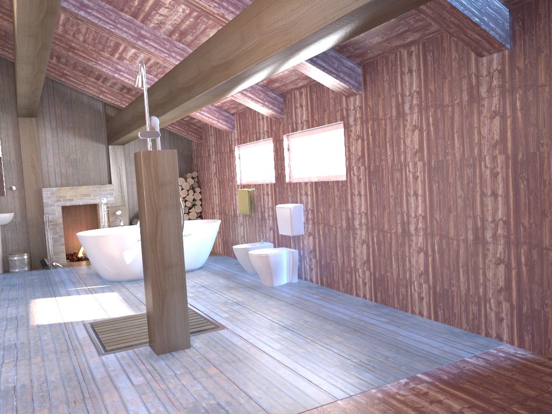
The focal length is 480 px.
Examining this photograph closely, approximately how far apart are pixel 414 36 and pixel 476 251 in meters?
1.69

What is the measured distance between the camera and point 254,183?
22.5 ft

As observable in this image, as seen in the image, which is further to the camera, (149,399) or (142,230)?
(142,230)

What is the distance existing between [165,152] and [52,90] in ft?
18.6

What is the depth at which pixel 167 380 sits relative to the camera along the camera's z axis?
301 cm

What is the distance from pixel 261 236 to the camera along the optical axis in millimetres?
6387

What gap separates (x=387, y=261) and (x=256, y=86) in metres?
2.62

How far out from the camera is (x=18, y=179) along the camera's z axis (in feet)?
25.6

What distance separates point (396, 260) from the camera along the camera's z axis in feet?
13.8

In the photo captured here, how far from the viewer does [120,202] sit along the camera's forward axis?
850cm

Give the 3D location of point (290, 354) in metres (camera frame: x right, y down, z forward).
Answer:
(0.10, 1.02, 3.32)

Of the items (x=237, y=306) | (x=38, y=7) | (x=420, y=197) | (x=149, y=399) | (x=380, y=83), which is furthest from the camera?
(x=237, y=306)

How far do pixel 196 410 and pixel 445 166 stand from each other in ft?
8.03

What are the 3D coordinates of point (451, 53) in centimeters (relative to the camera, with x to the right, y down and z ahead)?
(128, -112, 349)

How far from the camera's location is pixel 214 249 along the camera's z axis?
27.6ft

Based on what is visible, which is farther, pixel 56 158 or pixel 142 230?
pixel 56 158

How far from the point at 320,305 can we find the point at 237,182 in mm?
3177

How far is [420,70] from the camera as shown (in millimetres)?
3769

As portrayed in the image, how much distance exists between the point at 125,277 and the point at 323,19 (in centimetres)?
471

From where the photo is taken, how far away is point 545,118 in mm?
2905

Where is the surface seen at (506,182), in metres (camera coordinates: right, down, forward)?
(1.53, -0.16, 3.17)

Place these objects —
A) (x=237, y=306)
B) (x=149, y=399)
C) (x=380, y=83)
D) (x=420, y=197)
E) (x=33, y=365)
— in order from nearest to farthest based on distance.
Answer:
(x=149, y=399)
(x=33, y=365)
(x=420, y=197)
(x=380, y=83)
(x=237, y=306)

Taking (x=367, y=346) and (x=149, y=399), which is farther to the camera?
(x=367, y=346)
